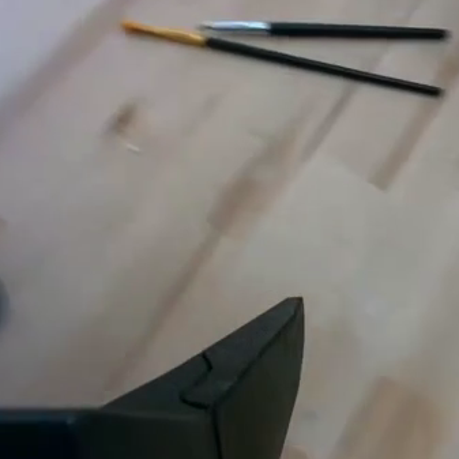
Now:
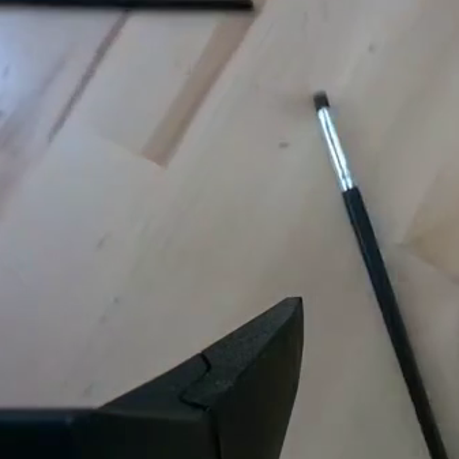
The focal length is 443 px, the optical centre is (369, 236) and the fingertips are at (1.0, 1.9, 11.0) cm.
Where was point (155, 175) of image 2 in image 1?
[378, 196]
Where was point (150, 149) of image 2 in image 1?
[374, 179]
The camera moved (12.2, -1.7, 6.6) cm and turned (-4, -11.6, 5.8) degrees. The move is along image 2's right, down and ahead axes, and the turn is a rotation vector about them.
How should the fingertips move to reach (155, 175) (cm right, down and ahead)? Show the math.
Same point in image 1: (378, 196)
Lens distortion: small
Without the rotation = (378, 196) rotated by (4, 11.6, -5.8) degrees = (464, 158)
Parallax in x = 464 - 155 = 309 px
Pixels from centre = 464 - 369 = 95 px
Depth = (focal length * move right - pixels from centre * move ahead) / parallax = (443 * 12.2 - 95 * 6.6) / 309 = (5404.6 - 627) / 309 = 4777.6 / 309 = 15.5 cm
Right of the camera = (x - centre x) * depth / focal length = (155 - 369) * 15.5 / 443 = -7.5 cm
Down from the camera = (y - centre y) * depth / focal length = (175 - 236) * 15.5 / 443 = -2.1 cm
Offset = (right, down, depth) - fingertips = (-7.5, -2.1, 15.5) - (1.0, 1.9, 11.0) = (-8.5, -4.0, 4.5) cm
Between the fingers? no
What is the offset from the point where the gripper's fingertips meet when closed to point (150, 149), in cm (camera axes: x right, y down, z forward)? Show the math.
Same point in image 1: (374, 179)
Lens distortion: small
Without the rotation = (374, 179) rotated by (4, 11.6, -5.8) degrees = (458, 141)
Parallax in x = 458 - 150 = 308 px
Pixels from centre = 458 - 369 = 89 px
Depth = (focal length * move right - pixels from centre * move ahead) / parallax = (443 * 12.2 - 89 * 6.6) / 308 = (5404.6 - 587.4) / 308 = 4817.2 / 308 = 15.6 cm
Right of the camera = (x - centre x) * depth / focal length = (150 - 369) * 15.6 / 443 = -7.7 cm
Down from the camera = (y - centre y) * depth / focal length = (149 - 236) * 15.6 / 443 = -3.1 cm
Offset = (right, down, depth) - fingertips = (-7.7, -3.1, 15.6) - (1.0, 1.9, 11.0) = (-8.7, -5.0, 4.6) cm
Between the fingers? no
